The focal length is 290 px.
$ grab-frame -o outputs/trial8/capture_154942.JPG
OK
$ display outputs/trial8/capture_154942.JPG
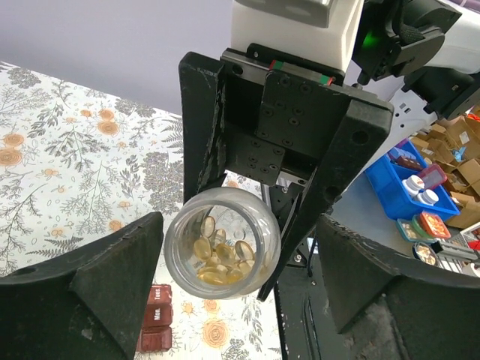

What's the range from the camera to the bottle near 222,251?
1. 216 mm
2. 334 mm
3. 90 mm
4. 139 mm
4. 139 mm
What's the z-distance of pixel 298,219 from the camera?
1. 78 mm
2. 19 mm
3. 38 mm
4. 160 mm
4. 160 mm
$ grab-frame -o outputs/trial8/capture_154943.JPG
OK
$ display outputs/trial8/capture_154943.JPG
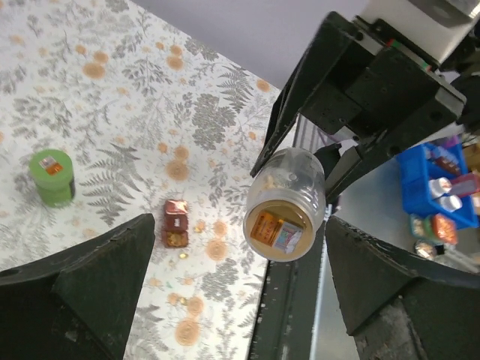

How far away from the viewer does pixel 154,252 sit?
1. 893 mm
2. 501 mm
2. 501 mm
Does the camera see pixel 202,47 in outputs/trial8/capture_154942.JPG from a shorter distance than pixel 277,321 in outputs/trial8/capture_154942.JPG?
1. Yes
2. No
2. No
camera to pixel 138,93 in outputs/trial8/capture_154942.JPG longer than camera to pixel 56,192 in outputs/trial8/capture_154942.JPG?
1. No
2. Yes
2. Yes
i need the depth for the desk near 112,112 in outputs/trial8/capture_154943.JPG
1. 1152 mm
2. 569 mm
2. 569 mm
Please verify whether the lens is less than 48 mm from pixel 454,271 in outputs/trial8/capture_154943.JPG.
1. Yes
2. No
2. No
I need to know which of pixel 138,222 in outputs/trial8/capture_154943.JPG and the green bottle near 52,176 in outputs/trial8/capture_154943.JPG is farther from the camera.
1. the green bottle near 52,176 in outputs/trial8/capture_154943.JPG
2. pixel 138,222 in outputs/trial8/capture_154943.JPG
1. the green bottle near 52,176 in outputs/trial8/capture_154943.JPG
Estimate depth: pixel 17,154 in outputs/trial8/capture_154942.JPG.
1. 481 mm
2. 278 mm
1. 481 mm
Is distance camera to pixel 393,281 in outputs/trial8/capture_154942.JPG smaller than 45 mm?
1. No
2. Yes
1. No
